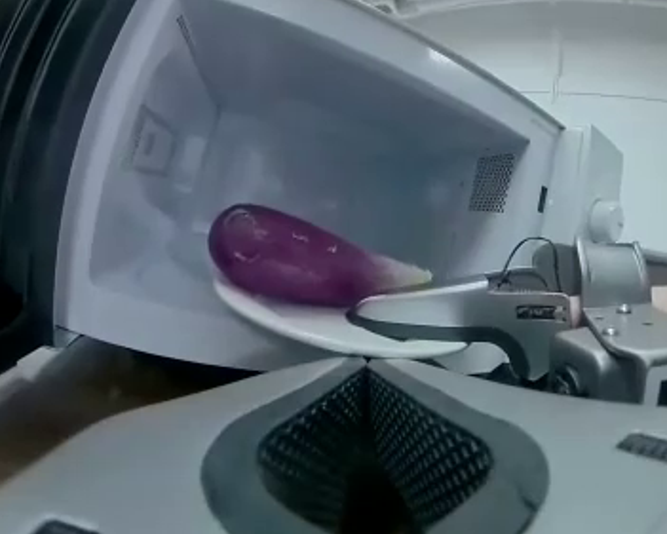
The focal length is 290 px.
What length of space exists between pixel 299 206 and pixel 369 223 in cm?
11.2

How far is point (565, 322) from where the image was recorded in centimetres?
10.5

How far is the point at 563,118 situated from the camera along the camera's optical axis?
1384 mm

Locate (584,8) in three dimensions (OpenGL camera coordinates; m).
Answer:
(1.922, 1.943, -1.128)

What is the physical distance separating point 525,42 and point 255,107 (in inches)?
97.80

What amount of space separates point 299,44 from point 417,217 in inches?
9.70

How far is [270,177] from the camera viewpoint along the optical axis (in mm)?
398

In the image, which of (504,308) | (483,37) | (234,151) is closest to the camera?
(504,308)

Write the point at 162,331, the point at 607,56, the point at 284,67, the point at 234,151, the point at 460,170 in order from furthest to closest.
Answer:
the point at 607,56, the point at 234,151, the point at 460,170, the point at 284,67, the point at 162,331

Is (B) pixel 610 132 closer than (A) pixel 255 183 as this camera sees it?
No

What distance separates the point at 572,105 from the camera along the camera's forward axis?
1.33m

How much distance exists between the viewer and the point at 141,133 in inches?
8.12

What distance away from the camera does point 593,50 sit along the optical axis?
1.16m

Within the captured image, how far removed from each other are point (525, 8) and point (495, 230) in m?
2.80

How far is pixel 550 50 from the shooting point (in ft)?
4.51

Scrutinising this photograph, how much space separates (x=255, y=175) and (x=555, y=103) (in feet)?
7.08

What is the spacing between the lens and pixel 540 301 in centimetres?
11.1

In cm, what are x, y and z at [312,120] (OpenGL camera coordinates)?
(-3.2, 19.1, -34.7)

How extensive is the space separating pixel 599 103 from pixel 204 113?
7.488 ft

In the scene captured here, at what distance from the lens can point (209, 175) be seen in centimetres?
37.1

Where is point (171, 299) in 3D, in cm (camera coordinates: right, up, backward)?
(-9.4, -2.1, -16.2)

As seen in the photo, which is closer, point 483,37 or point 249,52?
point 249,52

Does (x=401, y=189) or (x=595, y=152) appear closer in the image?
(x=595, y=152)
